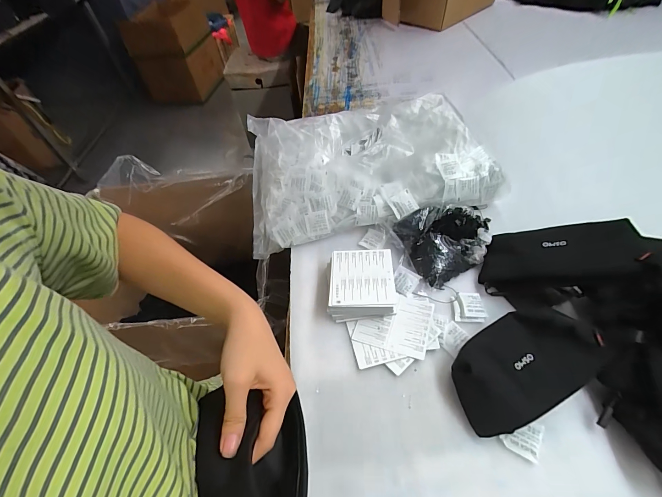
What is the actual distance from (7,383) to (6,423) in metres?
0.019

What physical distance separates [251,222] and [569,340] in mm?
851

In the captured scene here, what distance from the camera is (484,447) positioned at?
0.359 meters

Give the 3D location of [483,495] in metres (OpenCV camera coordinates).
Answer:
(0.160, 0.260, 0.333)

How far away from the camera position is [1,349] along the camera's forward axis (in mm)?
158

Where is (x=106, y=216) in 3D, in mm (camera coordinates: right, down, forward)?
(-229, -32, 323)

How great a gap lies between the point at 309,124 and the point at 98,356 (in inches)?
23.89

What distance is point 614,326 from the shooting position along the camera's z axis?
1.275ft

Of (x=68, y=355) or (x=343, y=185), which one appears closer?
(x=68, y=355)

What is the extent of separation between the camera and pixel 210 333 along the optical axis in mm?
705

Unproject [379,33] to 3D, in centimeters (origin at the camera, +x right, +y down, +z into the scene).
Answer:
(21.6, -96.0, 141.3)

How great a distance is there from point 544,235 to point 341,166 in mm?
349

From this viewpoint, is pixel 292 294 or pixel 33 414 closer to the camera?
pixel 33 414

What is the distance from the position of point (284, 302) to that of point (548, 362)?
0.496m

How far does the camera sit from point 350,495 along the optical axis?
339 millimetres

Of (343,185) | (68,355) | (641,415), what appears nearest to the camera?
(68,355)

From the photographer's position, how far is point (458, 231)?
505 mm

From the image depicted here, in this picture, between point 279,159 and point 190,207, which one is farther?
point 190,207

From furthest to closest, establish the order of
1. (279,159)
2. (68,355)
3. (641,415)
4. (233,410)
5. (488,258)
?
(279,159) → (488,258) → (641,415) → (233,410) → (68,355)

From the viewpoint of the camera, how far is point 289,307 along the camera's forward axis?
0.490 metres

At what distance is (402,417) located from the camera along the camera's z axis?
38.0 centimetres

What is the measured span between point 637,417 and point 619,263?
0.169 meters

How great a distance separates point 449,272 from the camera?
0.496 m
